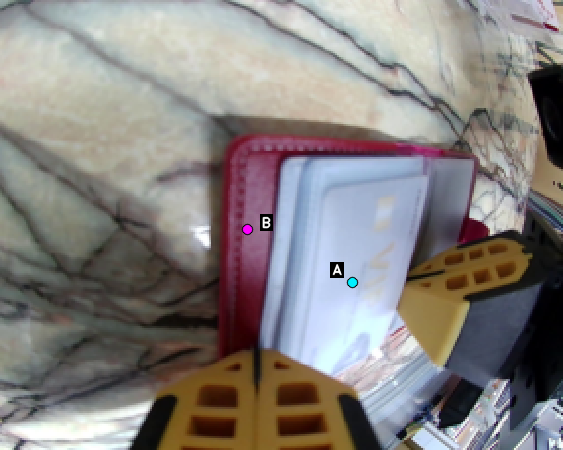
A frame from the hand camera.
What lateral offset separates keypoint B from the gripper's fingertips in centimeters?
0.3 to the right
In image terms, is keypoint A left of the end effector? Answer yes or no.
No
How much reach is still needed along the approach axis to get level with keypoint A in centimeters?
0.8
